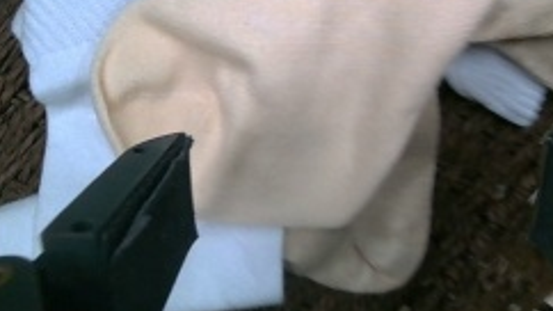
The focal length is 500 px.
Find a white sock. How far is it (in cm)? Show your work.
Position in the image: (483, 76)
Opposite edges: (484, 105), (511, 63)
Size in pixels = √((511 - 484)² + (105 - 63)²) = 50 px
Actual size ≈ 1.8 cm
Distance from the camera = focal length × actual size / size in pixels = 500 × 1.8 / 50 = 18.0 cm
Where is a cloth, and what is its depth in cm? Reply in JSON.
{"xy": [291, 74], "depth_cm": 14.7}
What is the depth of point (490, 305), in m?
0.16
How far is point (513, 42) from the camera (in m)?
0.17
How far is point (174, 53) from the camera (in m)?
0.15
